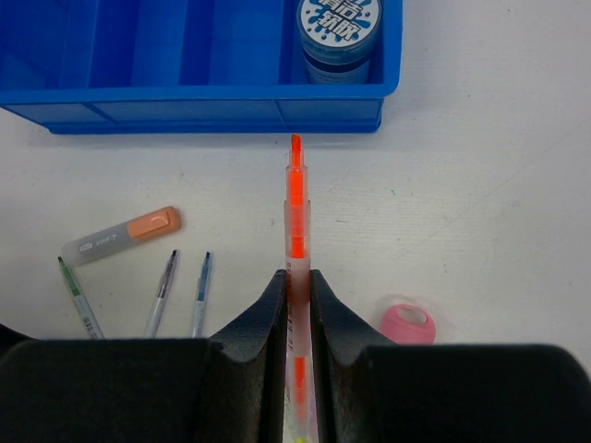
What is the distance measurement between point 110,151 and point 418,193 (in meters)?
0.30

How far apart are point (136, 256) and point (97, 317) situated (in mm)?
70

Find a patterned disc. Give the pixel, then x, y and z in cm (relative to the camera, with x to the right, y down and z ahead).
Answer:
(339, 28), at (2.7, -14.8, 26.9)

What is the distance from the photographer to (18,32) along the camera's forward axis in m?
0.33

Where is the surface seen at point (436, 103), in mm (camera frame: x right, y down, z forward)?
(121, -112, 328)

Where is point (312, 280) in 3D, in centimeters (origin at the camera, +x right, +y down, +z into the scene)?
(0.3, 1.9, 12.9)

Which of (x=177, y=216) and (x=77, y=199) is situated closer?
(x=177, y=216)

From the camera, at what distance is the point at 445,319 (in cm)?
30.6

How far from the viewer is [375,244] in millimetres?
320

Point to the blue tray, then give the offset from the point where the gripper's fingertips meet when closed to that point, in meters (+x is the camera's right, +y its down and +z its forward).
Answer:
(222, 111), offset (-0.066, -0.115, 0.153)

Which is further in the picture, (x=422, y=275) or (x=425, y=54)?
(x=425, y=54)

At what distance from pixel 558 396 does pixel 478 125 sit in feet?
1.11

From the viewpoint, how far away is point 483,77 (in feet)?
1.07

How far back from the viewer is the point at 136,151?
359 mm

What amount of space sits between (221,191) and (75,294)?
17.2 centimetres

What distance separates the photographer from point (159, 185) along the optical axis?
35.2 centimetres

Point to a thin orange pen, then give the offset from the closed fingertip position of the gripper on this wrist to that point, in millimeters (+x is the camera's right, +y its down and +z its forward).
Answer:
(295,198), offset (-1, -28, -19)

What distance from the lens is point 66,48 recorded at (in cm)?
37.8

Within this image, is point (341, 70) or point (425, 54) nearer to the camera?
point (341, 70)

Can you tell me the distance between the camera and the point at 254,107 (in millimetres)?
293
